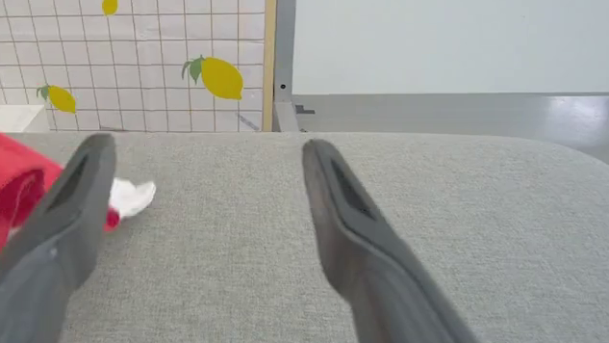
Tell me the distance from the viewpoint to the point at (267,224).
Approximately 0.329m

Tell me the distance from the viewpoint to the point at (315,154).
Approximately 0.105m

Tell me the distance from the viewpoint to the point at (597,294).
Approximately 0.320m

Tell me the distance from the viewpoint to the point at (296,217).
Approximately 0.339m

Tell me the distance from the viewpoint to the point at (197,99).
Approximately 0.932m

